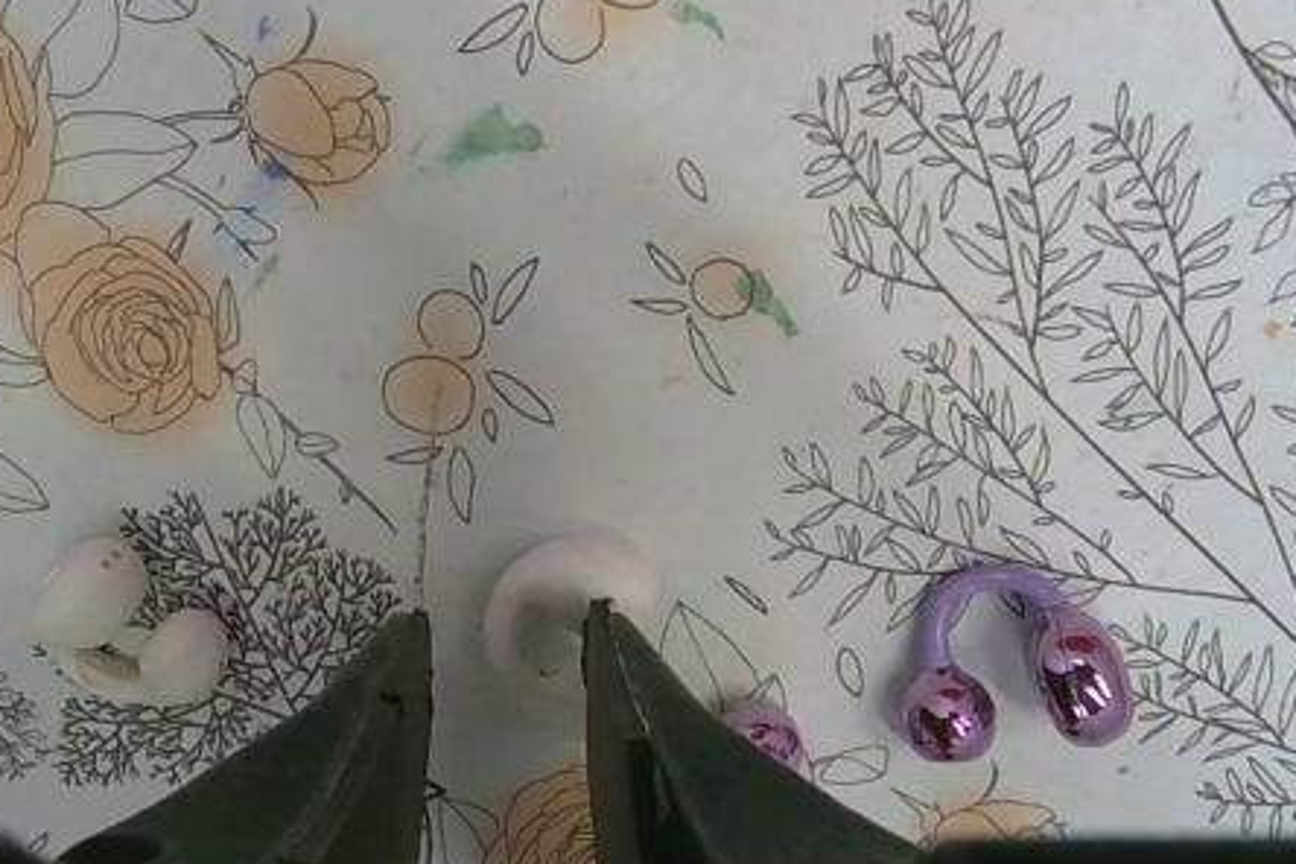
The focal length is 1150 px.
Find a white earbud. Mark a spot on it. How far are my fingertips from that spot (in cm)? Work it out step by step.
Where the fingertips would meet: pixel (507, 639), depth ~ 14.9 cm
White earbud: pixel (91, 594), depth ~ 15.3 cm
Forward = object depth - fingertip depth = 15.3 - 14.9 = 0.4 cm
Right of the fingertips ~ -5.6 cm
Down from the fingertips ~ -0.5 cm
Straight-line distance = sqrt(forward**2 + right**2 + down**2) = sqrt(0.4**2 + (-5.6)**2 + (-0.5)**2) = 5.6 cm
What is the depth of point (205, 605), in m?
0.17
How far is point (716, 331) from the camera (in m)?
0.15
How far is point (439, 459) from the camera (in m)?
0.16
